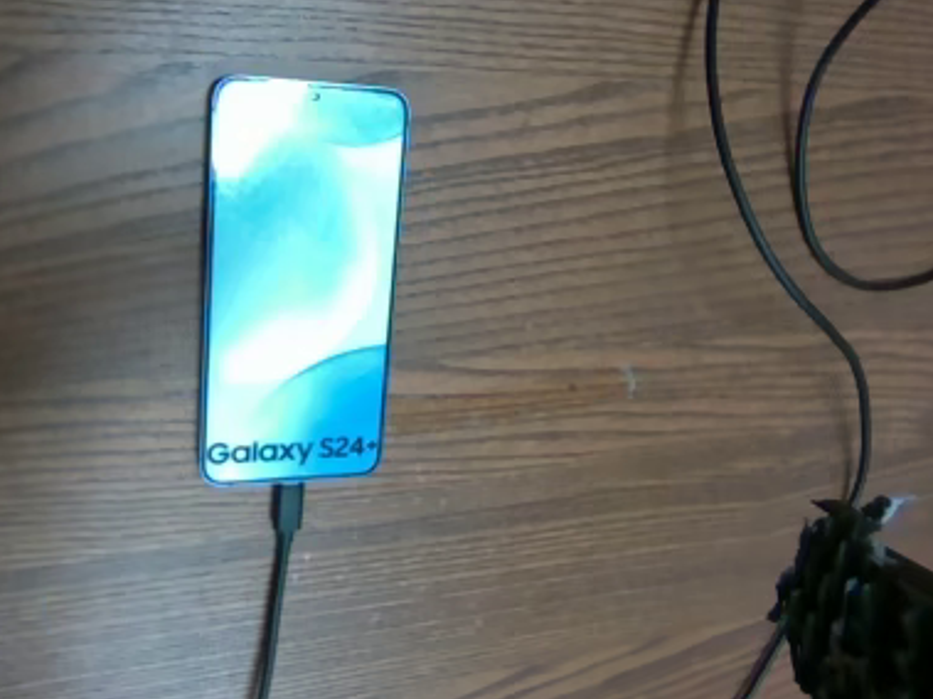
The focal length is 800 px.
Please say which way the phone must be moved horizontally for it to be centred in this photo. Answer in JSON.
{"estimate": "right"}
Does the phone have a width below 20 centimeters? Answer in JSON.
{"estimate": true}
